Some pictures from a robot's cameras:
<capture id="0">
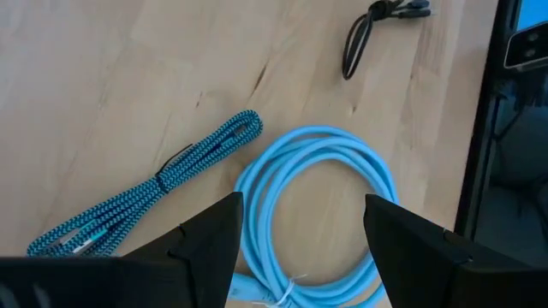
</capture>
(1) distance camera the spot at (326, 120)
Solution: 9.3 inches.
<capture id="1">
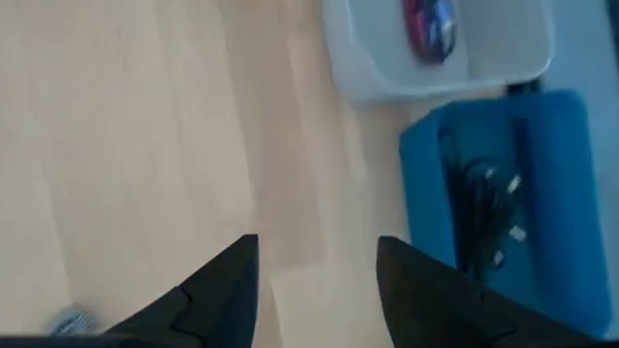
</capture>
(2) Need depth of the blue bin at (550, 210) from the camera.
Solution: 13.8 inches.
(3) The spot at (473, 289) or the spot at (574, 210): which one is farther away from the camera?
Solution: The spot at (574, 210).
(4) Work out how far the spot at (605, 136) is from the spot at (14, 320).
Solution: 68.7 inches.
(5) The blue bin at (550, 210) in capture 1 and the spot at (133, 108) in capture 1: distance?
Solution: 13.4 inches.
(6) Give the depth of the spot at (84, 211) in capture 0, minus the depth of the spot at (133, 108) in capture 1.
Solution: -4.4 inches.
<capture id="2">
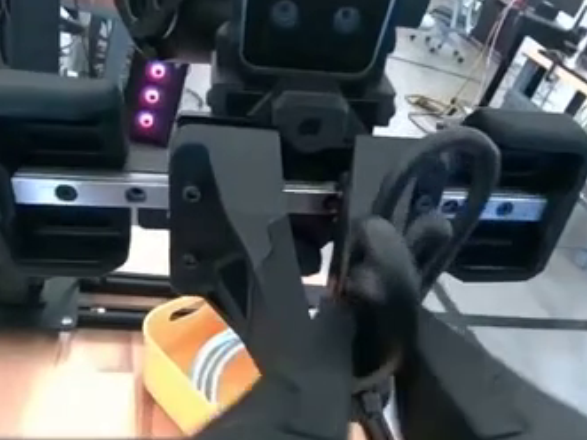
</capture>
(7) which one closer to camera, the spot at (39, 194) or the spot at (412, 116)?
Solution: The spot at (39, 194).
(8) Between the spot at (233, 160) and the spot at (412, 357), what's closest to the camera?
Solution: The spot at (412, 357).
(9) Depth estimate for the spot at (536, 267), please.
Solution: 8.1 inches.
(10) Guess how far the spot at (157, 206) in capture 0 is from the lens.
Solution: 7.5 inches.
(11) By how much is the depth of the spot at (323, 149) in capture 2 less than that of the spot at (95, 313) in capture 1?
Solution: 3.4 inches.
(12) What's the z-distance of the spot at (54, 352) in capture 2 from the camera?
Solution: 22.9 inches.
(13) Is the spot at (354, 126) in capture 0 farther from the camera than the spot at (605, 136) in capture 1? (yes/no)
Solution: No.
